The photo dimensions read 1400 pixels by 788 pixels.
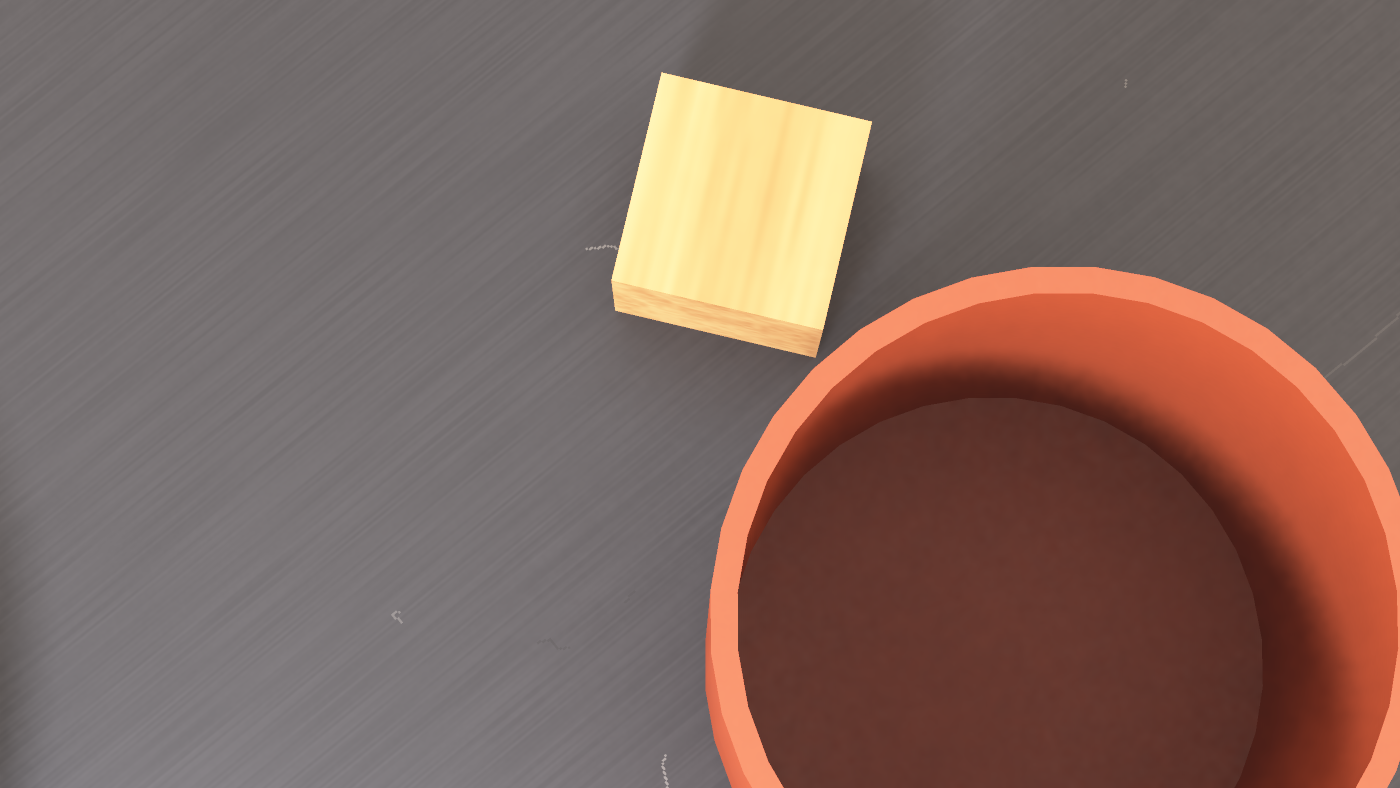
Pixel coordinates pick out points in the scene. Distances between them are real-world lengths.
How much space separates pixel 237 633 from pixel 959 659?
99 mm

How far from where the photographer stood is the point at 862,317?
53.4 cm

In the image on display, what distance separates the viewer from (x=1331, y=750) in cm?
45.3

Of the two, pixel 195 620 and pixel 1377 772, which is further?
pixel 195 620

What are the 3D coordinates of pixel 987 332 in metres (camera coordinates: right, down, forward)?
(0.034, -0.007, 0.458)

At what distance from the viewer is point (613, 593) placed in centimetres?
52.9

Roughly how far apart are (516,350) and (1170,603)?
3.79 inches

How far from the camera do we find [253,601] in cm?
52.9

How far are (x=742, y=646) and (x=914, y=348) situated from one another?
0.086 metres

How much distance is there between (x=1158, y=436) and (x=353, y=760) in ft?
0.387

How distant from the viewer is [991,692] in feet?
1.719

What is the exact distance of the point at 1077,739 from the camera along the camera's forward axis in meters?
0.523

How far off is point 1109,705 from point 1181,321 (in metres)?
0.104

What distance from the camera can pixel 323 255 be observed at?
0.535 m

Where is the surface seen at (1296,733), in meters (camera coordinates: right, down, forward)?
(0.075, 0.043, 0.486)

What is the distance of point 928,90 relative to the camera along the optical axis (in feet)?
1.765

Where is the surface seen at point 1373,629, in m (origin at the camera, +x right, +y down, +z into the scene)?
(0.077, 0.027, 0.440)

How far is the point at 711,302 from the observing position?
0.505 meters

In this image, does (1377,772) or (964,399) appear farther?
(964,399)

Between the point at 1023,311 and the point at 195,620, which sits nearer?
the point at 1023,311
